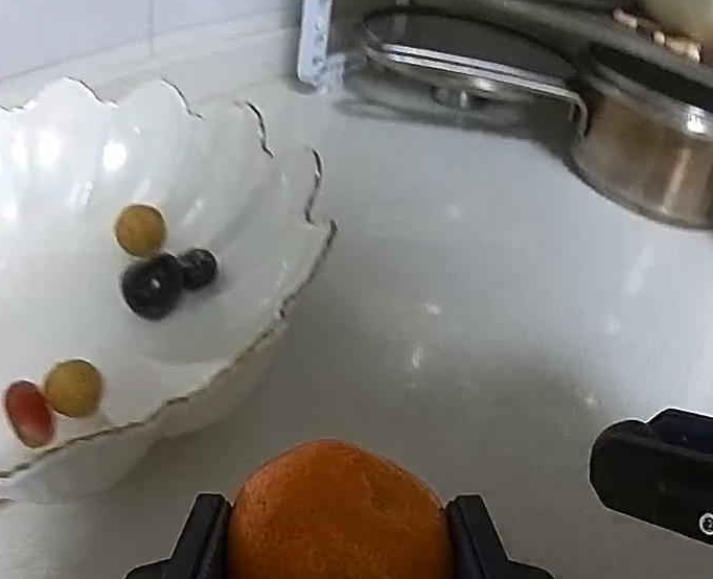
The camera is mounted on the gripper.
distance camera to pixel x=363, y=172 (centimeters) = 43.4
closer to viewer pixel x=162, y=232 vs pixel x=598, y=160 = pixel x=162, y=232
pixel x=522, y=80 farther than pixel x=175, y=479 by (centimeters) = 21.5
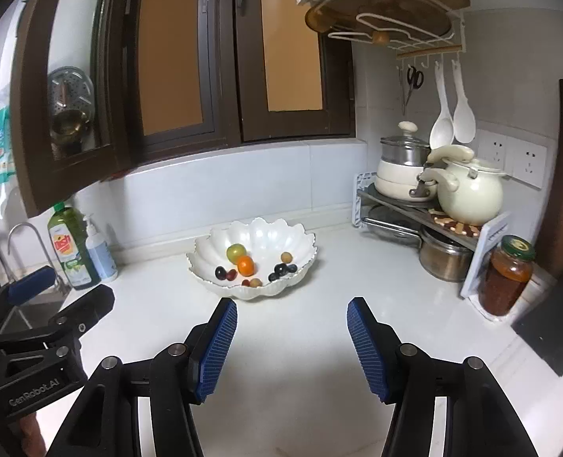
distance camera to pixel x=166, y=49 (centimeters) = 54.2
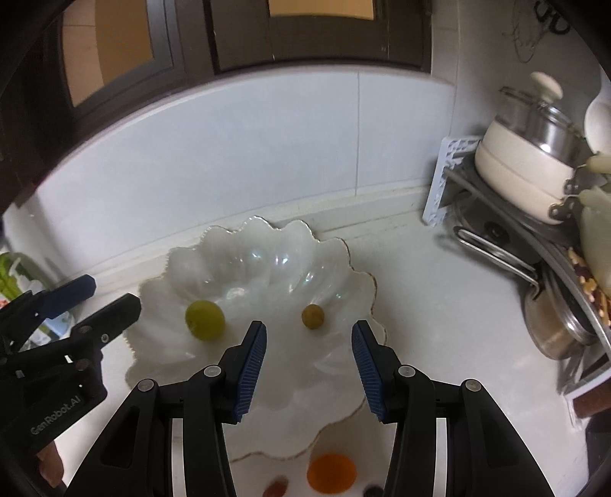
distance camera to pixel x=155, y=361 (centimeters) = 21.4
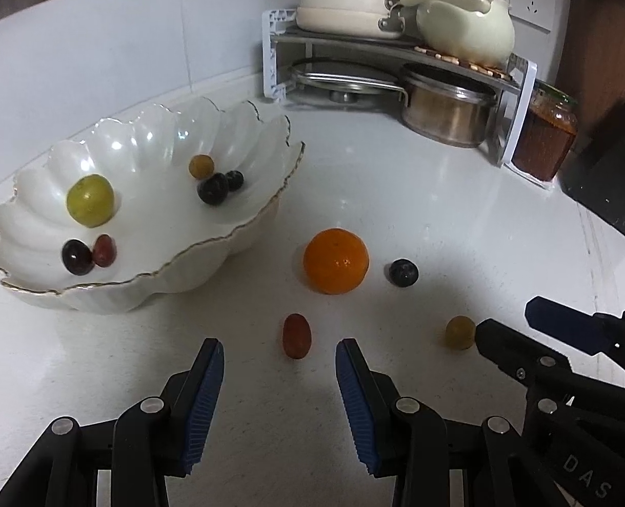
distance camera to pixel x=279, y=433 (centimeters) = 15.1
